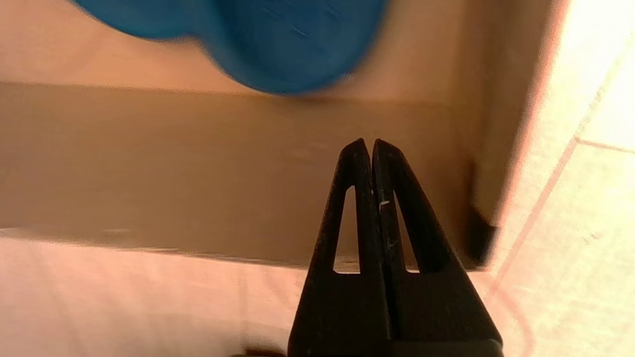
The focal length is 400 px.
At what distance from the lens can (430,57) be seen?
21.4 centimetres

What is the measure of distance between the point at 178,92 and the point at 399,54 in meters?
0.14

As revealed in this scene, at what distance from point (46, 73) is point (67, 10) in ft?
0.18

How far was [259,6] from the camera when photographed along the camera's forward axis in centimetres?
19.4

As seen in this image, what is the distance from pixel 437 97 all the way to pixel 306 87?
77mm

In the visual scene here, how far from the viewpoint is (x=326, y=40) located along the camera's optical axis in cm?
20.4

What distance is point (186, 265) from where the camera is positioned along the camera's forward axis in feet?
1.30

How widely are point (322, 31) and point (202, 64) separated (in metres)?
0.08

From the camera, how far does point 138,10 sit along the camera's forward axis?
0.666 feet

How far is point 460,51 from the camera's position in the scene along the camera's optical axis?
0.671 feet

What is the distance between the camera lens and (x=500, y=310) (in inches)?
13.60

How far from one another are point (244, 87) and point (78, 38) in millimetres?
108

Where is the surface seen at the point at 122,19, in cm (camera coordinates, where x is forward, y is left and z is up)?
(20.8, 10.1, 8.3)

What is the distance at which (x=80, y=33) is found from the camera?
0.25 meters

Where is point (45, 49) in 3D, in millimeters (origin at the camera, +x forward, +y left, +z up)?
(258, 174, 83)

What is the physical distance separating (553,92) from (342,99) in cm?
12.5

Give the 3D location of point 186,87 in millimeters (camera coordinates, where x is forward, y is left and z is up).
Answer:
(255, 83, 58)

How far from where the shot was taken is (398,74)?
22.4 cm
